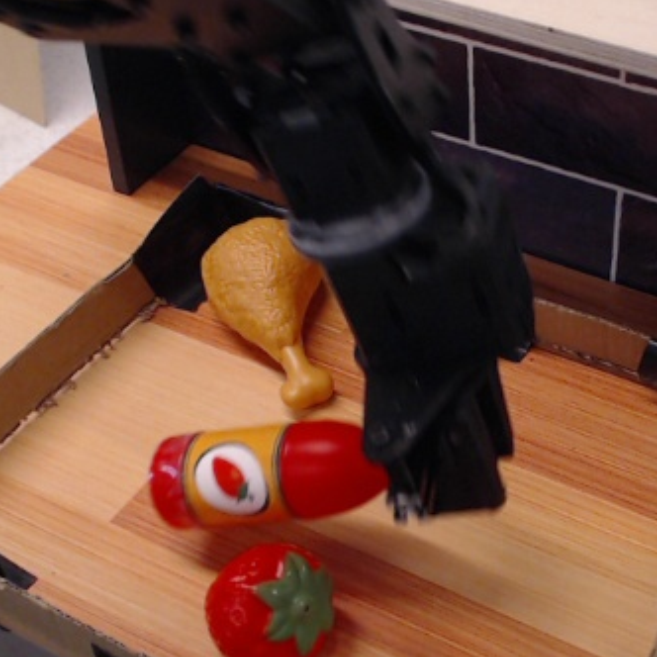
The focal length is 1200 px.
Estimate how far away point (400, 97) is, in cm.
29.4
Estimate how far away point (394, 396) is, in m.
0.326
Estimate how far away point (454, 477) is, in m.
0.366
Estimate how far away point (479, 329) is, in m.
0.326
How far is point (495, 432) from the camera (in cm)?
38.8
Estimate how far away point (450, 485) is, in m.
0.368
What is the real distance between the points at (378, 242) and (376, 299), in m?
0.022
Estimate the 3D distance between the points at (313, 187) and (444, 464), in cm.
9.1
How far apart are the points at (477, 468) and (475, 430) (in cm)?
1.2
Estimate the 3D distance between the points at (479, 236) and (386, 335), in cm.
4.3
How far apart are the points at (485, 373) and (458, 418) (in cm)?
3.8
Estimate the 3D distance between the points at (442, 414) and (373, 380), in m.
0.022
